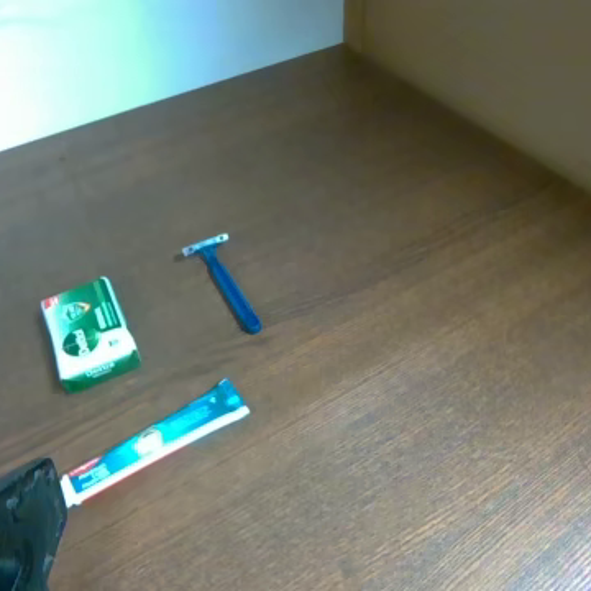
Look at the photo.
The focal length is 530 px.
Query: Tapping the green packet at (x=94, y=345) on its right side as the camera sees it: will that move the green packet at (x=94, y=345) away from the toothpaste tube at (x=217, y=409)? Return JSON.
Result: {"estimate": "yes"}
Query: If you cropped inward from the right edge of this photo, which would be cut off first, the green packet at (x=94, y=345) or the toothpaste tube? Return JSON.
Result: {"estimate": "the toothpaste tube"}
